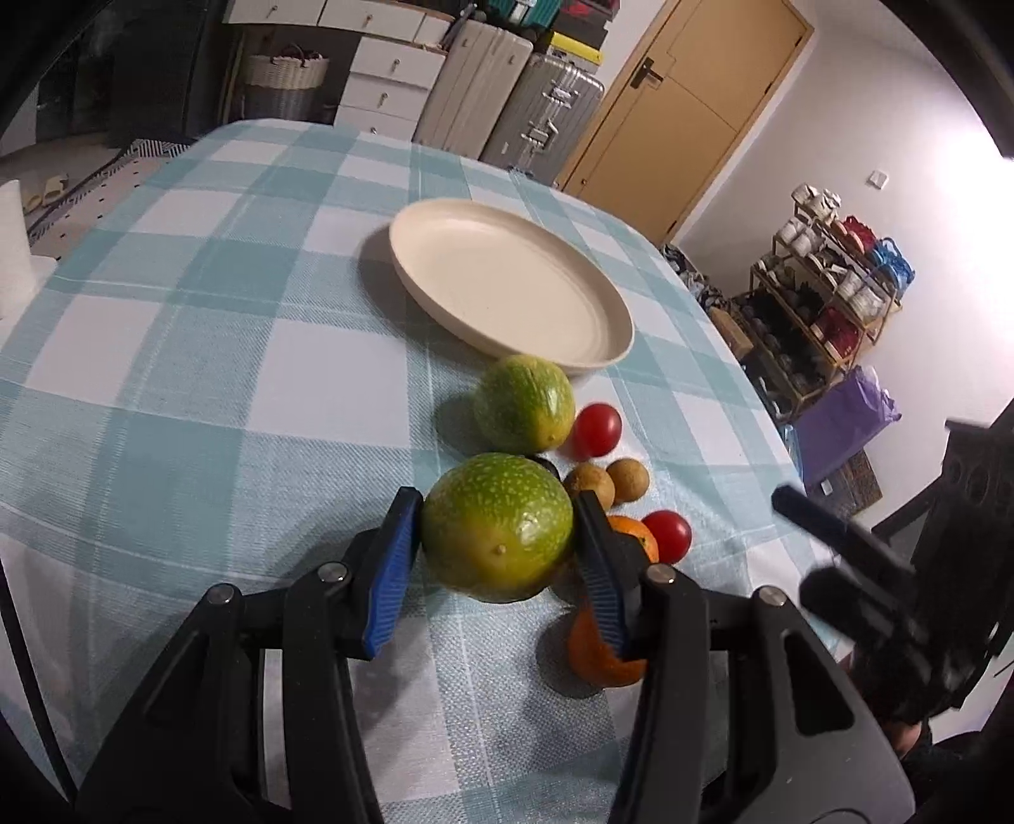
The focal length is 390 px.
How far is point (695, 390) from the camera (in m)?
0.33
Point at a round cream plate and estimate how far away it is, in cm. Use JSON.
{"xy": [508, 287], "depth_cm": 29.2}
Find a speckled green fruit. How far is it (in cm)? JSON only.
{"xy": [498, 519], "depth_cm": 9.8}
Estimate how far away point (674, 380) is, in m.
0.33
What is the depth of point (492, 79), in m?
1.12
